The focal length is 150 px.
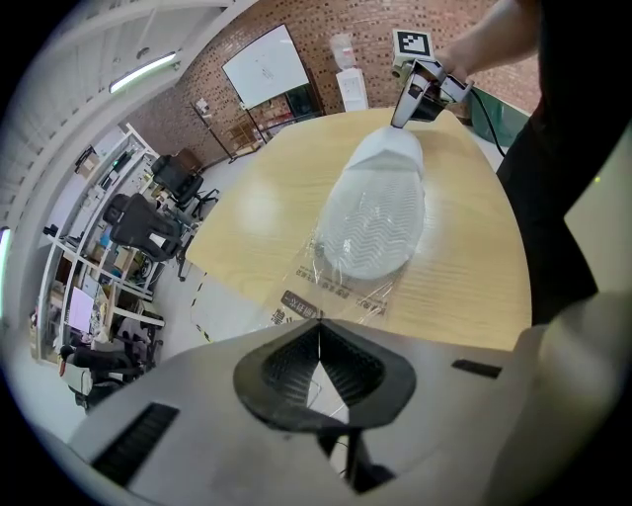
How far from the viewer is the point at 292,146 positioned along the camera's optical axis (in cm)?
36.6

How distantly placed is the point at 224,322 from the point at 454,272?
138.7cm

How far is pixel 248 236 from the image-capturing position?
241 mm

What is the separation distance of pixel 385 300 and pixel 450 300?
0.203ft

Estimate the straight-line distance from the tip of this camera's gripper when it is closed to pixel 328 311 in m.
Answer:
0.030

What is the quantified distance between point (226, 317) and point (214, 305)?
20.7 centimetres

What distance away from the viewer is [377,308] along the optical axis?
0.132 m

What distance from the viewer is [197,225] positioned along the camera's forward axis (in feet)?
5.798

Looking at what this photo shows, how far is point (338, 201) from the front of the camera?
0.592 ft

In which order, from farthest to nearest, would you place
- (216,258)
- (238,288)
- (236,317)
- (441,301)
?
(236,317) > (216,258) > (238,288) > (441,301)

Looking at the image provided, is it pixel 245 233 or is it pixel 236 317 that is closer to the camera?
pixel 245 233

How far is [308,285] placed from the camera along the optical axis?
0.518 ft

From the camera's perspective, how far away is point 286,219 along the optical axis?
0.228m

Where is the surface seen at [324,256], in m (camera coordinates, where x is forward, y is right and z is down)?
(0.159, 0.008, 0.009)

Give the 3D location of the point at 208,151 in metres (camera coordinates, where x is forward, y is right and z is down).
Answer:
(3.180, -3.018, -2.688)

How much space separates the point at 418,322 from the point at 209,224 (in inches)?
16.63

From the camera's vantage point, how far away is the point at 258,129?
216.5cm

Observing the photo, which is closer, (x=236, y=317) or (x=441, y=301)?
(x=441, y=301)

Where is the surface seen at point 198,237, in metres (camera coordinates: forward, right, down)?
(0.307, -0.287, -0.025)

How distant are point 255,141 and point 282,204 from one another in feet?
11.255

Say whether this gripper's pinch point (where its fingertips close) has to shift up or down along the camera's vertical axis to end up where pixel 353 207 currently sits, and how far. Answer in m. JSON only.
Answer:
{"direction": "up", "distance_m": 0.100}

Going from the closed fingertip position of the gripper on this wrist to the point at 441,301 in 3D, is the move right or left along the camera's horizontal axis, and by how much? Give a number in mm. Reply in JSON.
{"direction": "right", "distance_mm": 104}

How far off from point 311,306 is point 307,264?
0.050 meters

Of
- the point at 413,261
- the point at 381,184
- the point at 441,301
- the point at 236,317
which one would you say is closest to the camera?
the point at 441,301

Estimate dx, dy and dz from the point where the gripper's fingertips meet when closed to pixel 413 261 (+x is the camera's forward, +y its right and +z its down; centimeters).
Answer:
(2.6, 8.9, -4.0)

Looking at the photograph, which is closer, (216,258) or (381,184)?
(381,184)

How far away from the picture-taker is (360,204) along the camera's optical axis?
16.1cm
